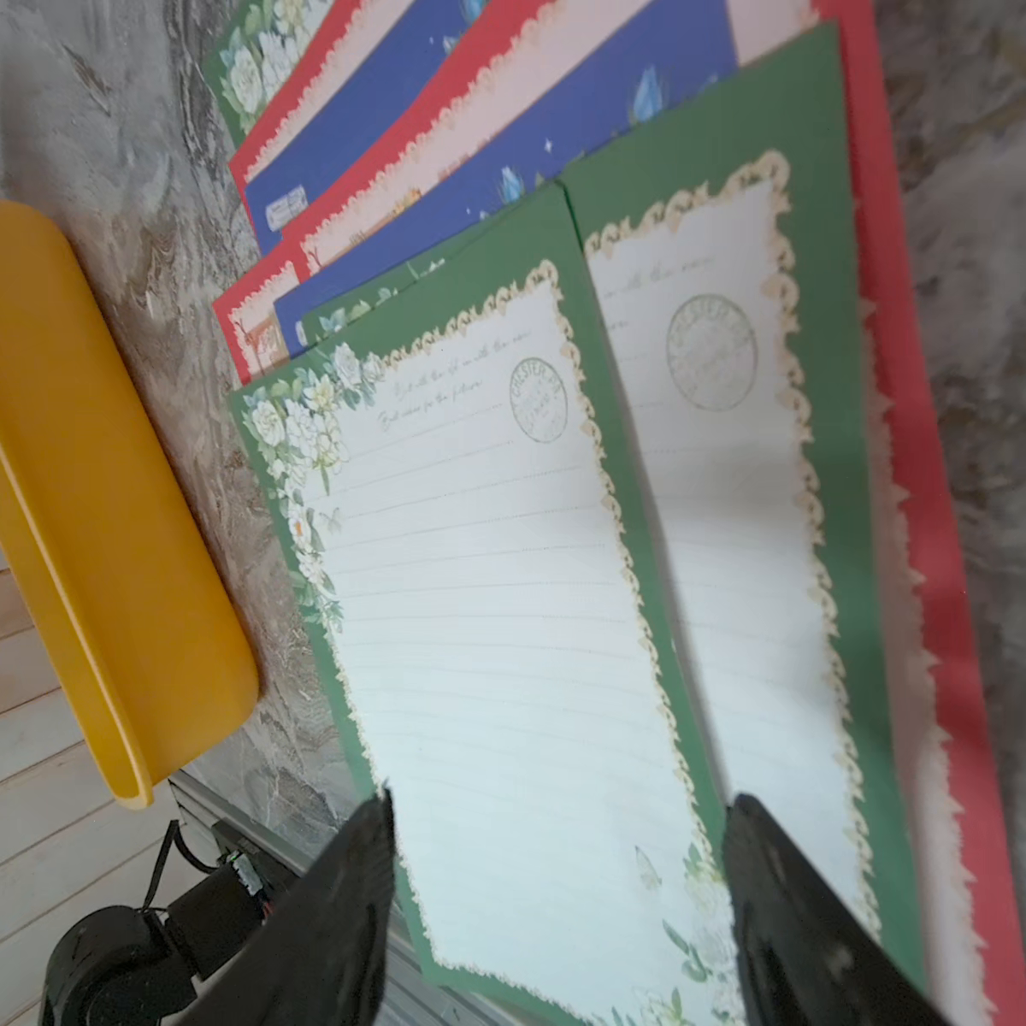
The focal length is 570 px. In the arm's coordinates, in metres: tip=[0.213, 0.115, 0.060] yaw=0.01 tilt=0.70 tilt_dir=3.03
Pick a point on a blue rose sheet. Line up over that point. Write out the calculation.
Blue rose sheet: pixel (672, 51)
Where the gripper would land: (706, 679)
Offset right in the image ~ -0.017 m
Offset up in the image ~ 0.112 m
Image right, in the arm's axes = (cos(yaw), sin(yaw)) = (cos(0.01), sin(0.01)) = (1.000, 0.010)
Image up, in the arm's axes = (-sin(yaw), cos(yaw)) = (-0.010, 1.000)
Move = offset right * image right + offset up * image up = -0.017 * (1.000, 0.010) + 0.112 * (-0.010, 1.000) = (-0.018, 0.112) m
Goal = tip + move = (0.213, 0.115) + (-0.018, 0.112) = (0.195, 0.227) m
Length of the move = sqrt((-0.018)**2 + 0.112**2) = 0.113 m
Lined up before the move (within 0.02 m)? 0.113 >= 0.02, so no
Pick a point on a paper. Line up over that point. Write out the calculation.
Paper: pixel (438, 451)
Where the gripper would land: (706, 679)
Offset right in the image ~ -0.089 m
Offset up in the image ~ 0.033 m
Image right, in the arm's axes = (cos(yaw), sin(yaw)) = (cos(0.01), sin(0.01)) = (1.000, 0.010)
Image up, in the arm's axes = (-sin(yaw), cos(yaw)) = (-0.010, 1.000)
Move = offset right * image right + offset up * image up = -0.089 * (1.000, 0.010) + 0.033 * (-0.010, 1.000) = (-0.089, 0.032) m
Goal = tip + move = (0.213, 0.115) + (-0.089, 0.032) = (0.124, 0.147) m
Length of the move = sqrt((-0.089)**2 + 0.032**2) = 0.095 m
Lined up before the move (within 0.02 m)? 0.095 >= 0.02, so no
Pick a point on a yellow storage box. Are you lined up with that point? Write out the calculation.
Yellow storage box: pixel (50, 425)
Where the gripper would land: (706, 679)
Offset right in the image ~ -0.336 m
Offset up in the image ~ 0.006 m
Image right, in the arm's axes = (cos(yaw), sin(yaw)) = (cos(0.01), sin(0.01)) = (1.000, 0.010)
Image up, in the arm's axes = (-sin(yaw), cos(yaw)) = (-0.010, 1.000)
Move = offset right * image right + offset up * image up = -0.336 * (1.000, 0.010) + 0.006 * (-0.010, 1.000) = (-0.336, 0.003) m
Goal = tip + move = (0.213, 0.115) + (-0.336, 0.003) = (-0.123, 0.118) m
Length of the move = sqrt((-0.336)**2 + 0.003**2) = 0.336 m
Lined up (within 0.02 m)? 0.336 >= 0.02, so no
